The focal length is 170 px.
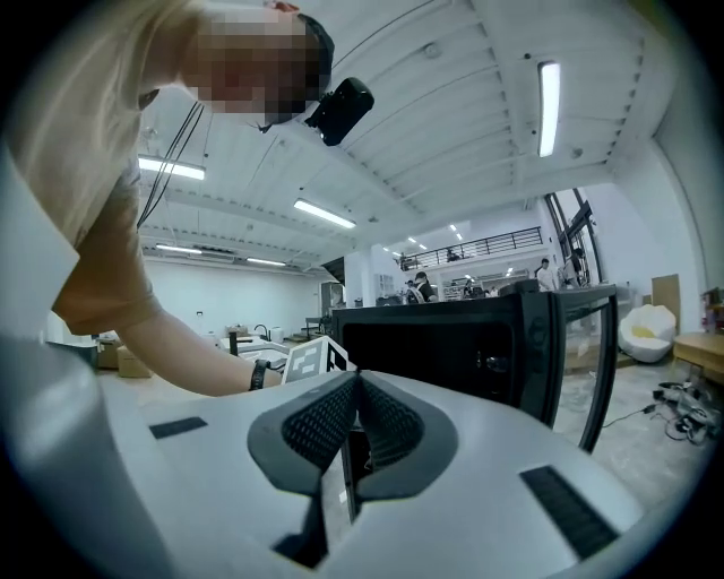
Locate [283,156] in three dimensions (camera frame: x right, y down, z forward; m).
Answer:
(-1.141, -1.941, 2.091)

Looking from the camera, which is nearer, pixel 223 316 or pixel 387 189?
pixel 387 189

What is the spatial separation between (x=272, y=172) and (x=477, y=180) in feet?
12.257

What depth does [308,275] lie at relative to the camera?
6.518m

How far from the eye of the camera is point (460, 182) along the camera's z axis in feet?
9.067

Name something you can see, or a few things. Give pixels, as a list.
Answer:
- fridge (454, 339)

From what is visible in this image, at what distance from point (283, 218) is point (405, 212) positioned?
289.2cm

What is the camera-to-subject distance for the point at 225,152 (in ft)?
5.753

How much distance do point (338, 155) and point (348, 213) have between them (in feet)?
6.043

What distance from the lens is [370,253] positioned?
4962 millimetres

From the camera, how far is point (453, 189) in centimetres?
299.6

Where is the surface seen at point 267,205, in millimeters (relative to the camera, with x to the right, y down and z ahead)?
(-2004, -1772, 3288)

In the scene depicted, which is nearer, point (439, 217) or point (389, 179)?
point (389, 179)

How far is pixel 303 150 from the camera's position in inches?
80.64

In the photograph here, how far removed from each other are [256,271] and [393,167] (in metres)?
5.936

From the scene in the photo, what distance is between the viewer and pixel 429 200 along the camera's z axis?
342.7cm

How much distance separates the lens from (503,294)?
8.69 inches

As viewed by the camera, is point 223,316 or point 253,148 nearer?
point 253,148
